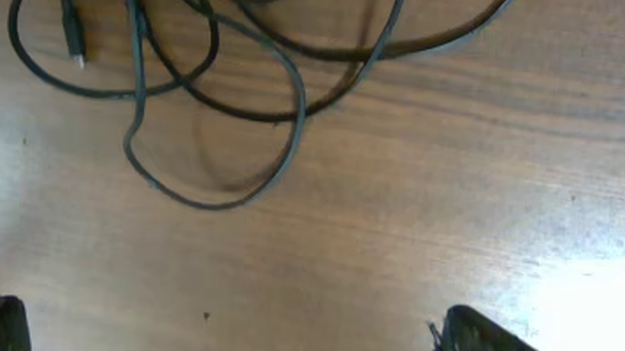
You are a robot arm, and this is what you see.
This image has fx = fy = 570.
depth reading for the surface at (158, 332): 38.2cm
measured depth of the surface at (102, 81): 31.9cm
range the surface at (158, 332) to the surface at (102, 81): 17.3cm
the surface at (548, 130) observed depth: 29.3cm
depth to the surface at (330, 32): 29.0cm
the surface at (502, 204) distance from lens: 31.1cm
